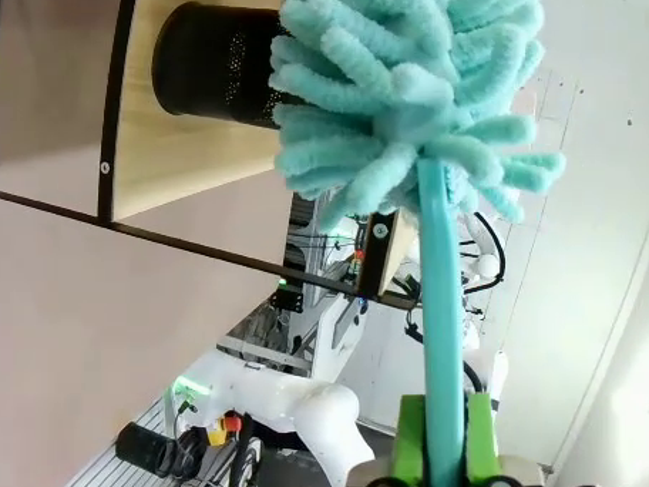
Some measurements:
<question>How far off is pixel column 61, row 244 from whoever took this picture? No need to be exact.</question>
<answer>Approximately 48 cm.</answer>
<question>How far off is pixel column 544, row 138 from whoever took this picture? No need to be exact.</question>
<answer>Approximately 322 cm.</answer>
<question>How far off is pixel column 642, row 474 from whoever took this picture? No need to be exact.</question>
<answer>Approximately 230 cm.</answer>
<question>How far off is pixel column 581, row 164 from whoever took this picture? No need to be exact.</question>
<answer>Approximately 315 cm.</answer>
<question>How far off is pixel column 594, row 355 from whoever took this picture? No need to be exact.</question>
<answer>Approximately 336 cm.</answer>
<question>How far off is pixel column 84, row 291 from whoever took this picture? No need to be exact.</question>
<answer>Approximately 53 cm.</answer>
